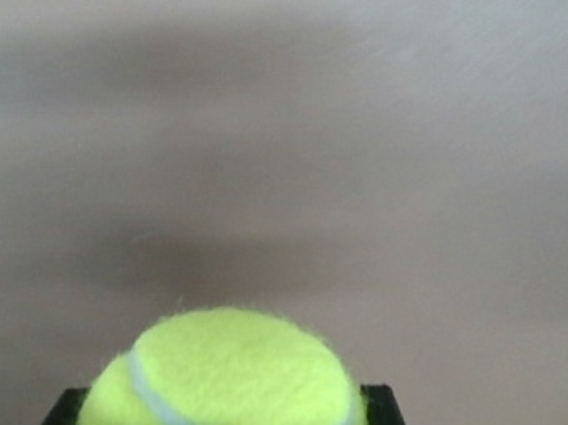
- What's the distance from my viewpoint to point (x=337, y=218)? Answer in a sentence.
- The camera is separated from point (x=337, y=218) by 28.8 cm.
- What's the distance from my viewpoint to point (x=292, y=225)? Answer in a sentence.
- The camera is separated from point (x=292, y=225) by 29.0 cm.
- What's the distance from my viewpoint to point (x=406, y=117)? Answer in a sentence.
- The camera is separated from point (x=406, y=117) by 27.4 cm.
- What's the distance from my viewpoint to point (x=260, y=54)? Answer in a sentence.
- The camera is separated from point (x=260, y=54) by 27.0 cm.
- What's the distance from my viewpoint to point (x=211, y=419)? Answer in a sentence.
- The camera is separated from point (x=211, y=419) by 11.5 cm.
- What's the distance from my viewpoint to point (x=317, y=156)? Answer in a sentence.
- The camera is separated from point (x=317, y=156) by 28.1 cm.
